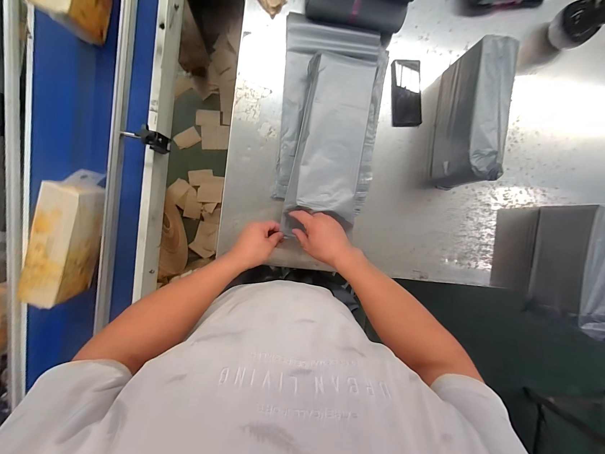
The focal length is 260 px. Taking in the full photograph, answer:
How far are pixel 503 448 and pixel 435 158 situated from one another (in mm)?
610

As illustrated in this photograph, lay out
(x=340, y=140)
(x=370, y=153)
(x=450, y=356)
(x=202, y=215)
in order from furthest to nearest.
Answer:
(x=202, y=215), (x=370, y=153), (x=340, y=140), (x=450, y=356)

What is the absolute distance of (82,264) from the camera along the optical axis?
0.732m

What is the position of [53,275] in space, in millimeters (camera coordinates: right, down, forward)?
(-643, 125, 663)

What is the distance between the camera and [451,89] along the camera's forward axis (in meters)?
0.652

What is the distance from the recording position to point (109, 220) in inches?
27.27

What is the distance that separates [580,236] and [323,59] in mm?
757

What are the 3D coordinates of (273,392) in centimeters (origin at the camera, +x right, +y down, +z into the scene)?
(-2.5, 14.4, 22.4)

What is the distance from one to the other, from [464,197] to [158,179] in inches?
35.73

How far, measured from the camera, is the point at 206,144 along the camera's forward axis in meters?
1.425

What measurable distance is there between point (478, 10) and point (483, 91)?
352mm

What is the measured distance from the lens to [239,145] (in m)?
0.629

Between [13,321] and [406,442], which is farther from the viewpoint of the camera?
[13,321]

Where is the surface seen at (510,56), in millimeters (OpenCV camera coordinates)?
(457, -375, 565)

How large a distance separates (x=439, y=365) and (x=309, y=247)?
0.288m

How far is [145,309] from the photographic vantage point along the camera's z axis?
38.1cm

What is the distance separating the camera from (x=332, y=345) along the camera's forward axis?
0.958 feet

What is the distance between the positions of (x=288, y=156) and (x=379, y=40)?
0.374m

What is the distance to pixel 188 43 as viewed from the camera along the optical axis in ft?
3.569

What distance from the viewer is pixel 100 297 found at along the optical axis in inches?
28.03

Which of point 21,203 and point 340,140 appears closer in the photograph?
point 340,140

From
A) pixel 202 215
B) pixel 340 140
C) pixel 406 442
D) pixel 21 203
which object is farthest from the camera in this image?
pixel 202 215

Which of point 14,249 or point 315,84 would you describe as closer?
point 315,84
